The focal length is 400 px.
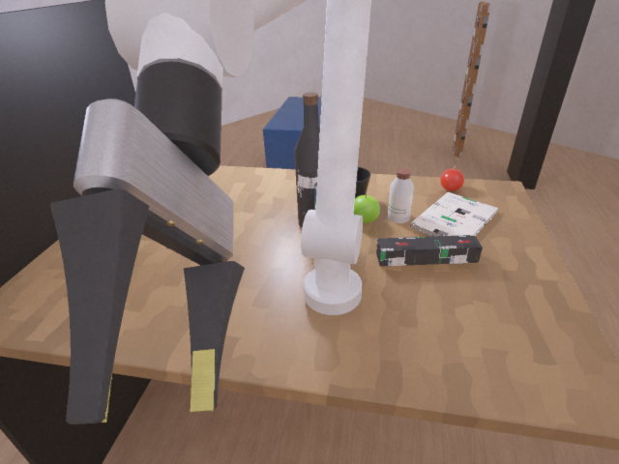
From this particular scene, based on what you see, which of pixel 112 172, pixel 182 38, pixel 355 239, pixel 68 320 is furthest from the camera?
pixel 68 320

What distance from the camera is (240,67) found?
1.121 feet

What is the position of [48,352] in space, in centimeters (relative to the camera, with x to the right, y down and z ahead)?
(-42.9, 19.8, 65.8)

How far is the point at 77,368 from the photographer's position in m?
0.18

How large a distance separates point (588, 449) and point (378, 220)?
927 millimetres

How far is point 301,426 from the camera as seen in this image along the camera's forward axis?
1.23 m

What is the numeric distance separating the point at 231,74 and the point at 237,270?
161 mm

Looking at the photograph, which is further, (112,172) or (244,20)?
(244,20)

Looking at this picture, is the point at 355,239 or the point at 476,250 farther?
the point at 476,250

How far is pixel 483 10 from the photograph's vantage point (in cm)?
231.6

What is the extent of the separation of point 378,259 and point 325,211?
0.24 metres

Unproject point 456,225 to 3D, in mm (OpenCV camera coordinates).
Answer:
(335, -14, 907)

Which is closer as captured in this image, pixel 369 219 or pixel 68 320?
pixel 68 320

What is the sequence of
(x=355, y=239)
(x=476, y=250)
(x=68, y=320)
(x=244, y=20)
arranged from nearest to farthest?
(x=244, y=20)
(x=355, y=239)
(x=68, y=320)
(x=476, y=250)

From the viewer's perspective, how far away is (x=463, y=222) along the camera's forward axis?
3.005ft

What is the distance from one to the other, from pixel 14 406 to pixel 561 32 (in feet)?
8.31

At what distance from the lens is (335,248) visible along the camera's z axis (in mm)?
634

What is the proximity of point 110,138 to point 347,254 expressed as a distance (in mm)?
466

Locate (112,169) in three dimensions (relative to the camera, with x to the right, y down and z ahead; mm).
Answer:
(-99, -31, 200)

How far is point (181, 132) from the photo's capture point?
0.26 meters

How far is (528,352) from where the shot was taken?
2.062ft

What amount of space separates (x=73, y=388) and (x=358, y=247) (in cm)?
52.9

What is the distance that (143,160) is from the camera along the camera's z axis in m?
0.22
